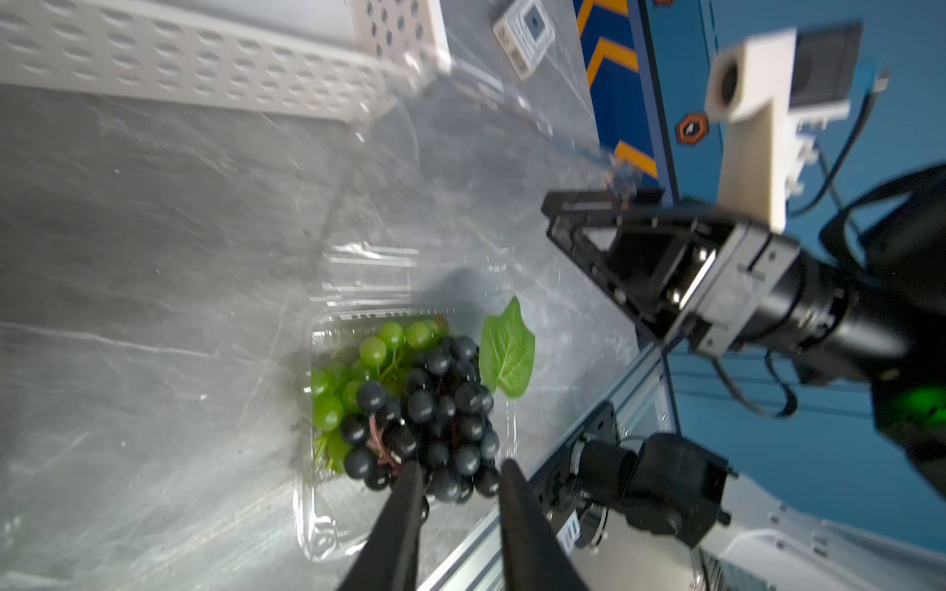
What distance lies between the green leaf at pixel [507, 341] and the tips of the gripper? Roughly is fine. 17 centimetres
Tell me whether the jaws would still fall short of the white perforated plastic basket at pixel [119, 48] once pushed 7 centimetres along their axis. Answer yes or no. Yes
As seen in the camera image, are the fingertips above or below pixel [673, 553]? Above
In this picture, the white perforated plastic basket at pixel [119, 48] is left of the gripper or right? Left
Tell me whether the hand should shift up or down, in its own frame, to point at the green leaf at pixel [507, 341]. Down
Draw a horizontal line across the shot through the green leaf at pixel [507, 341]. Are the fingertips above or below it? Below
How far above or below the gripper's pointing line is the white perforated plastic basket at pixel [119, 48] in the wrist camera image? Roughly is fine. Up: 11 centimetres
